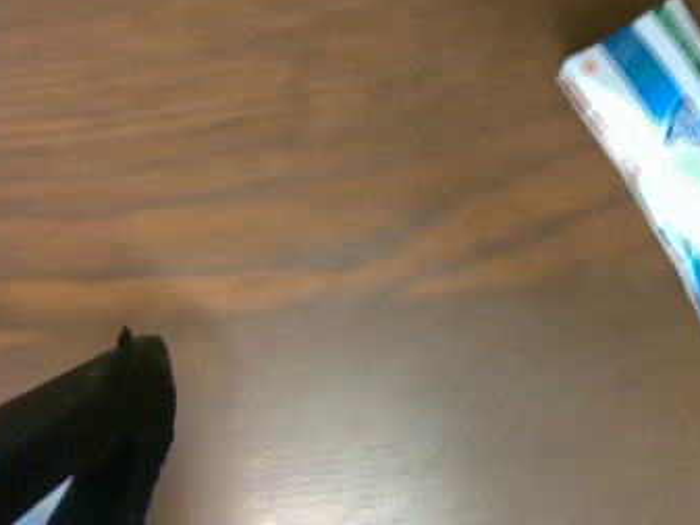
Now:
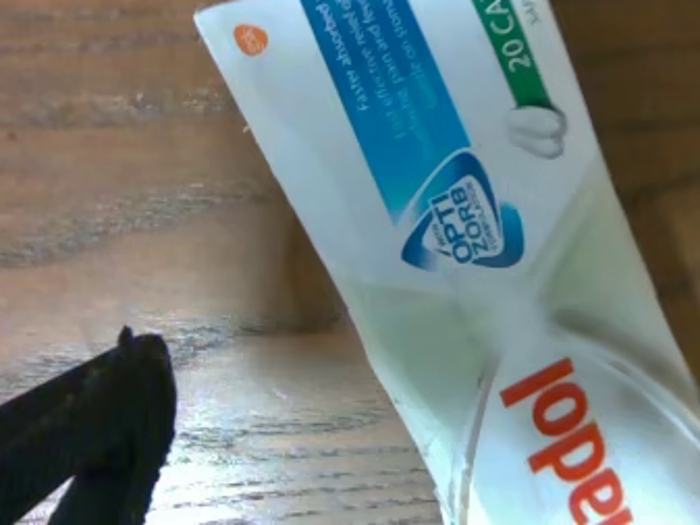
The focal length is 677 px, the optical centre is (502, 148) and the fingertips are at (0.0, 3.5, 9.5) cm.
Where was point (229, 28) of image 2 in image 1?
[579, 63]
